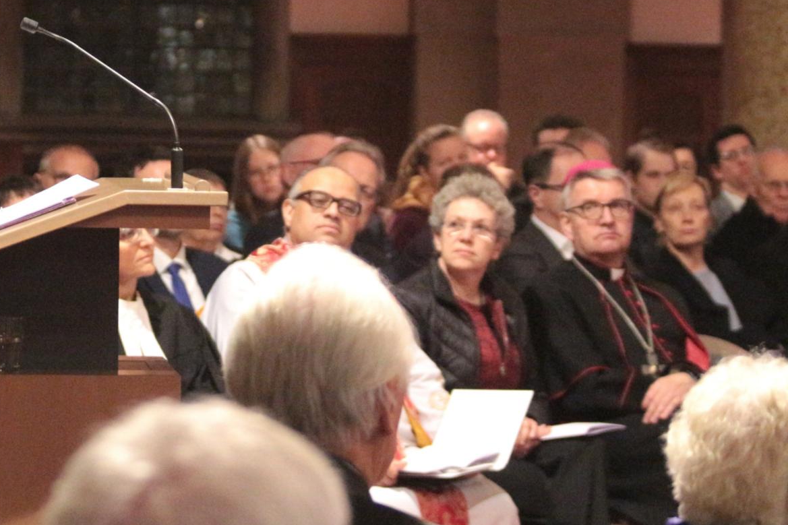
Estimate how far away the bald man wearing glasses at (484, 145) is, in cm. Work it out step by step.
Edge pixels: (495, 111), (506, 191)
Physical size: about 36.7 cm
Size in the image = sqrt((506 - 495)^2 + (191 - 111)^2) = 81 px
Focal length: about 3550 px
Depth = focal length * physical size / size in the image = 3550 * 36.7 / 81 = 1608.5 cm
